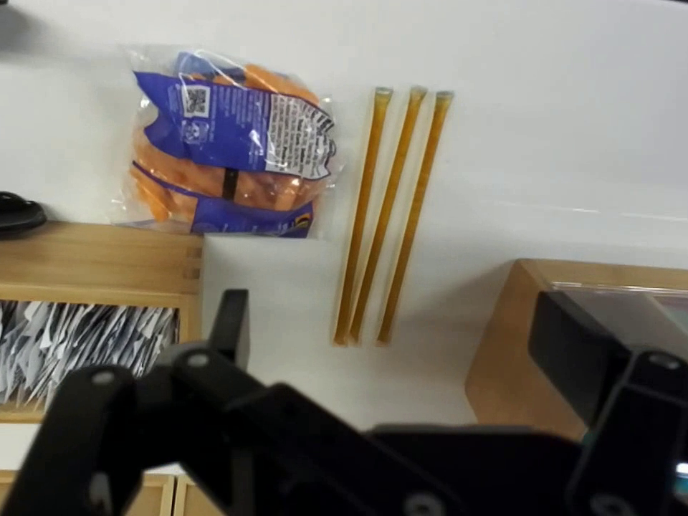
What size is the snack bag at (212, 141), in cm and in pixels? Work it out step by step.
Actual span ≈ 9.4 cm
Endpoints: (133, 137), (336, 149)
Apparent span = sqrt((336 - 133)^2 + (149 - 137)^2) = 203 px
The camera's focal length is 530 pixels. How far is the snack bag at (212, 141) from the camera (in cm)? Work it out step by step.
Distance from the camera = focal length * actual span / apparent span = 530 * 9.4 / 203 = 24.5 cm
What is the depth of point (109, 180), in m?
0.271
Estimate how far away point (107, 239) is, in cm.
27.2
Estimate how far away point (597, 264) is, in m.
0.323
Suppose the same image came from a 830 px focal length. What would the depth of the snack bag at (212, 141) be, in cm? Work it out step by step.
Distance from the camera = focal length * actual span / apparent span = 830 * 9.4 / 203 = 38.4 cm
